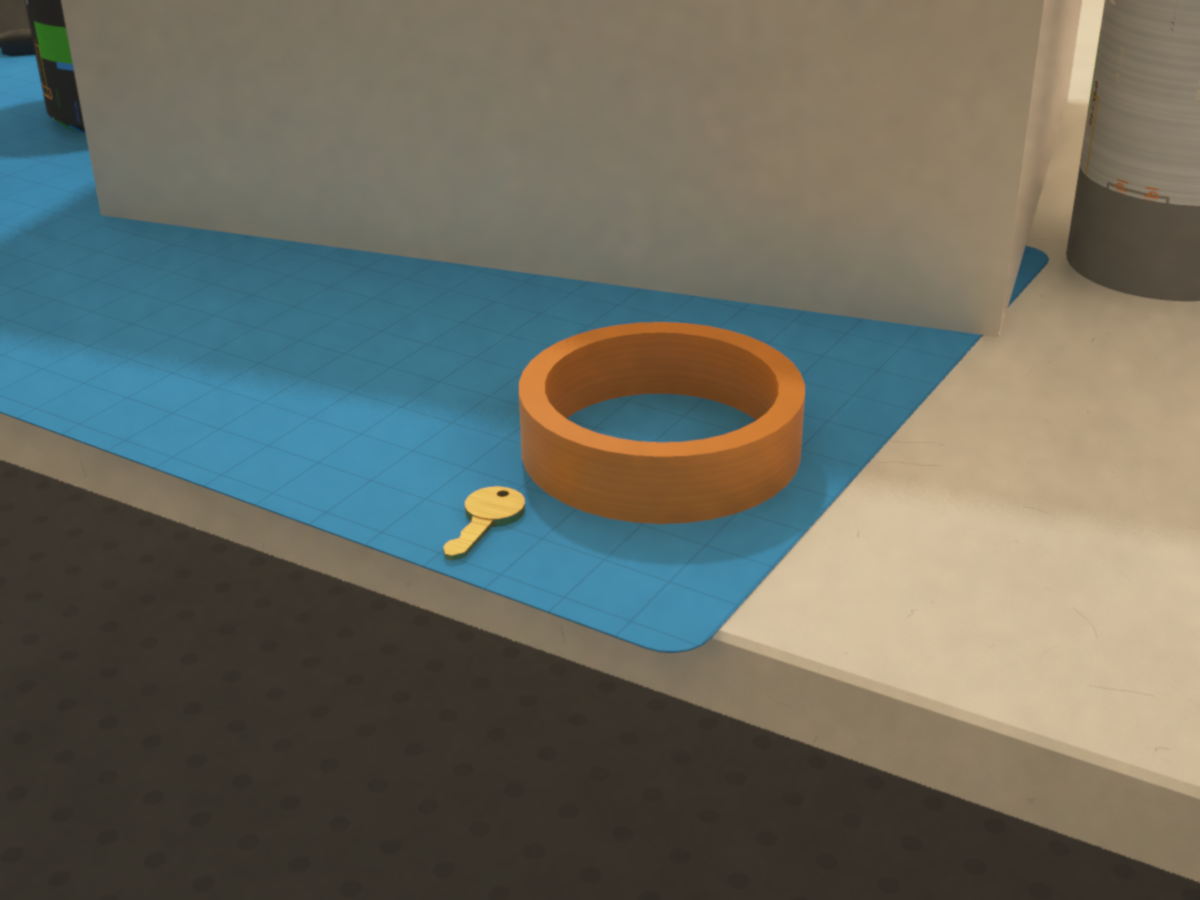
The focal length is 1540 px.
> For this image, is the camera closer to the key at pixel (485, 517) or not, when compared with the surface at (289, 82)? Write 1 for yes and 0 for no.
1
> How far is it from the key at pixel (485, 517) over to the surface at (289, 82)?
about 0.252m
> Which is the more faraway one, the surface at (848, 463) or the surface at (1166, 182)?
the surface at (1166, 182)
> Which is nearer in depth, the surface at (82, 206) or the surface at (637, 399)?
the surface at (637, 399)
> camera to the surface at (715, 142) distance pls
about 0.581m
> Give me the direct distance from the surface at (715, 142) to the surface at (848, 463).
about 0.149m
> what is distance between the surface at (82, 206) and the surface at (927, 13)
about 0.395m
